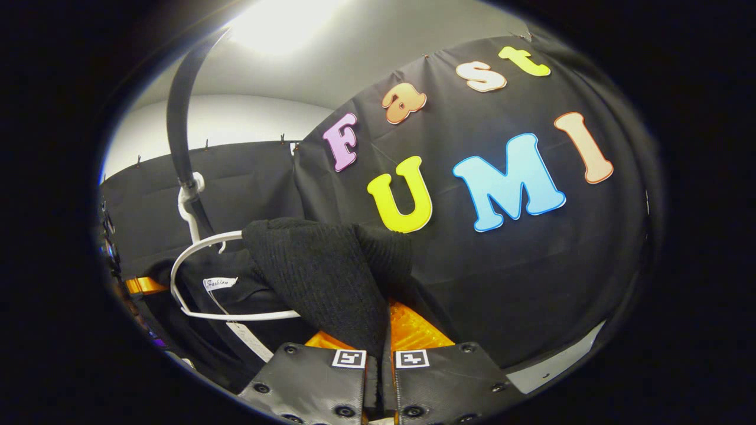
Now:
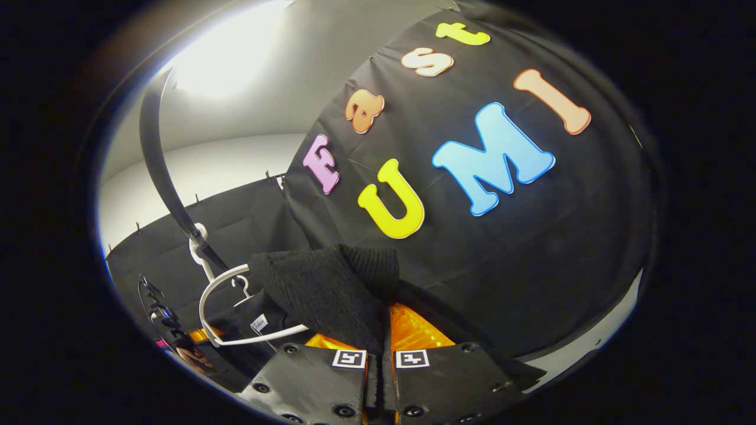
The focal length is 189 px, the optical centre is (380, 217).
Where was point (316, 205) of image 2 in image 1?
[323, 180]
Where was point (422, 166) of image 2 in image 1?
[442, 171]
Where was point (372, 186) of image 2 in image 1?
[387, 176]
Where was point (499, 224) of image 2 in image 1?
[495, 244]
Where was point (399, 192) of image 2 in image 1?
[412, 189]
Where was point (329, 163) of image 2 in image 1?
[350, 142]
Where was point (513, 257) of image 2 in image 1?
[498, 277]
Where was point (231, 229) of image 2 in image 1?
[230, 182]
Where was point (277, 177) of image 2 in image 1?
[291, 142]
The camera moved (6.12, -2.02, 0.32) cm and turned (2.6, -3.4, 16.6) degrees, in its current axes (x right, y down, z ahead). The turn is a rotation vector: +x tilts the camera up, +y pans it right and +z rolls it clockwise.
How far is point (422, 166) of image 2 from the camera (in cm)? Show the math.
Match in image 1: (442, 171)
Lens distortion: too large to triangulate
Depth by eye ≈ 68.7 cm
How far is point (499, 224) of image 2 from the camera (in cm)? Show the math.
Match in image 1: (495, 244)
Lens distortion: too large to triangulate
Depth by eye ≈ 53.3 cm
